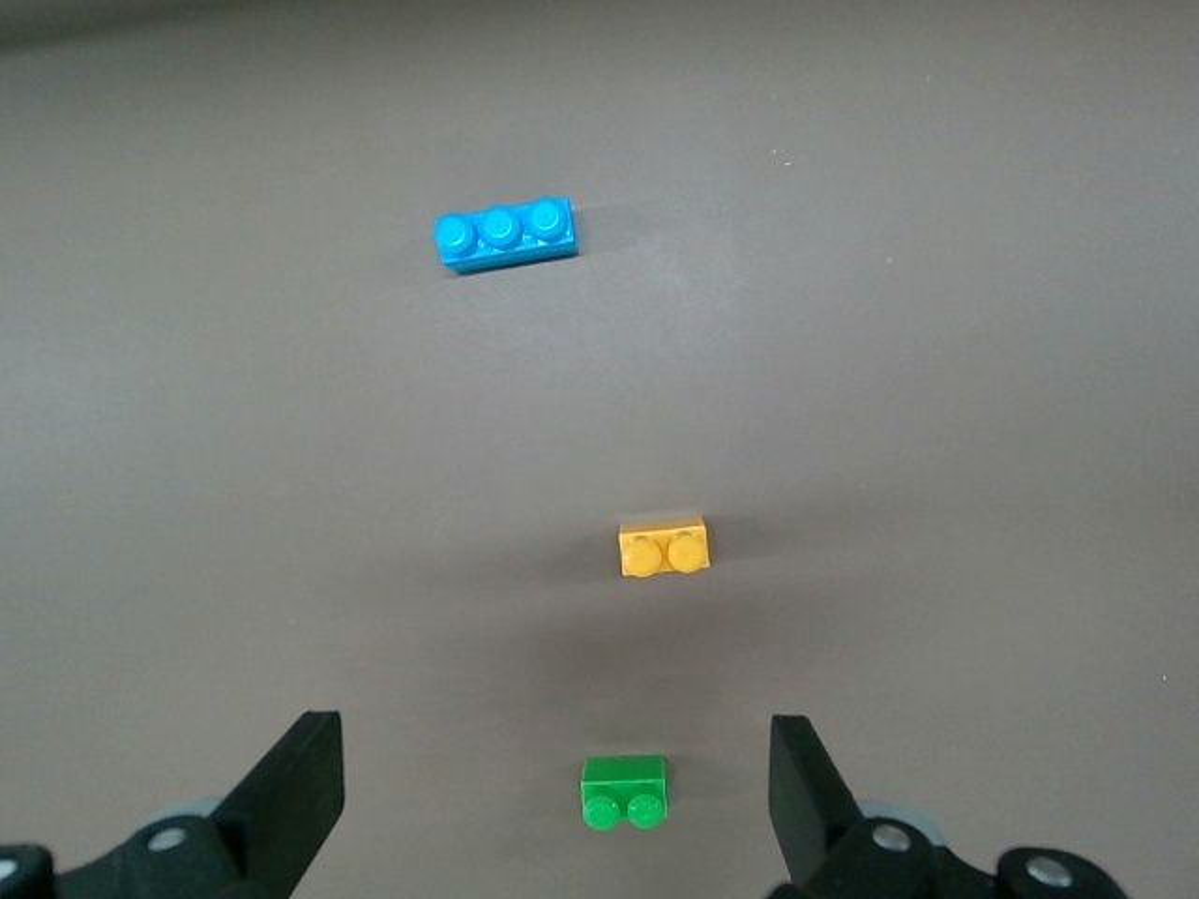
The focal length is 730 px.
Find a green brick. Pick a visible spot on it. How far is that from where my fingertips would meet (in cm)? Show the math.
Where the fingertips would meet: at (559, 732), depth ~ 16.4 cm
Green brick: at (624, 791), depth ~ 53.5 cm
Ahead = object depth - fingertip depth = 53.5 - 16.4 = 37.1 cm
Right of the fingertips ~ 2.5 cm
Down from the fingertips ~ 18.5 cm
Total distance = sqrt(ahead**2 + right**2 + down**2) = sqrt(37.1**2 + 2.5**2 + 18.5**2) = 41.5 cm
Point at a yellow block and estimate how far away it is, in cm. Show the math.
Location: (664, 545)
Edge pixels: (619, 552), (708, 543)
Span in the image = sqrt((708 - 619)**2 + (552 - 543)**2) = 89 px
Real span ~ 6.3 cm
Distance from the camera = focal length * real span / span in the image = 730 * 6.3 / 89 = 51.7 cm
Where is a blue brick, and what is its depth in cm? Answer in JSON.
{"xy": [504, 233], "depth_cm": 49.1}
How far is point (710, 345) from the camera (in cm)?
54.0
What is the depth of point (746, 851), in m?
0.58
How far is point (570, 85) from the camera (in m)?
0.53
